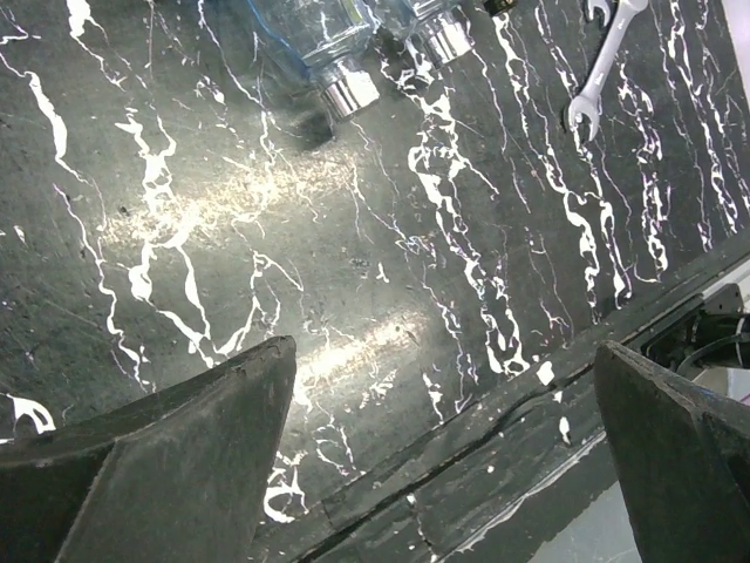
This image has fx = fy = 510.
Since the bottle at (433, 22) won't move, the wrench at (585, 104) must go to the left in the image to meet it.
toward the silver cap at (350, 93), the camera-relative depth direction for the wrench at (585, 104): closer
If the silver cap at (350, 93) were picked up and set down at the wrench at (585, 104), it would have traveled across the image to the right.
